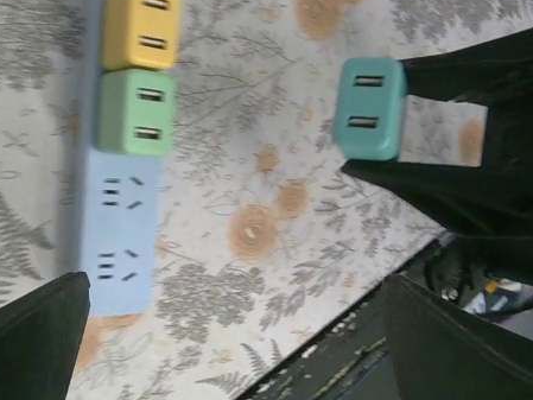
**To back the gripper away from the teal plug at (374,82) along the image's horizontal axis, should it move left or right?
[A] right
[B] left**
[B] left

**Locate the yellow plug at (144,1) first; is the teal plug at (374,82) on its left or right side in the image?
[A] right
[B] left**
[A] right

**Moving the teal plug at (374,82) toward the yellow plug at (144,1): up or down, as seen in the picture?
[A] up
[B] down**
[A] up

